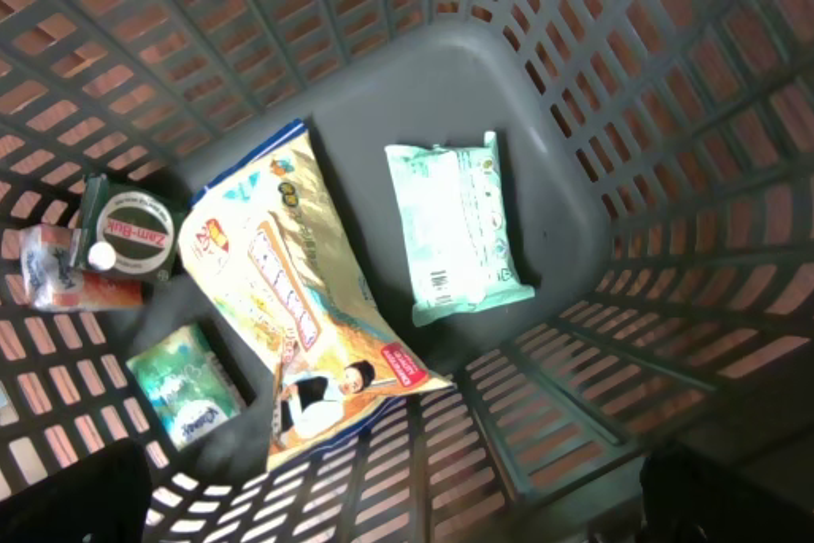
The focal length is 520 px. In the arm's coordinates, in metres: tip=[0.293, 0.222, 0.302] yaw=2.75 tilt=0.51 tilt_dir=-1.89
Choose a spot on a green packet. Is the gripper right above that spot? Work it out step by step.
Green packet: at (467, 283)
Going straight down, the gripper lands at: (402, 363)
Error right in the picture: about 0.042 m
Error up in the picture: about 0.050 m
Picture right, in the arm's axes = (cos(yaw), sin(yaw)) = (cos(2.75), sin(2.75)) = (-0.924, 0.382)
Picture up, in the arm's axes = (-sin(yaw), cos(yaw)) = (-0.382, -0.924)
Move = error right * picture right + error up * picture up = 0.042 * (-0.924, 0.382) + 0.050 * (-0.382, -0.924) = (-0.058, -0.030) m
New position = tip + move = (0.293, 0.222) + (-0.058, -0.030) = (0.235, 0.192) m
Length of the move = sqrt((-0.058)^2 + (-0.030)^2) = 0.065 m
Lined up (within 0.02 m)? 0.065 >= 0.02, so no
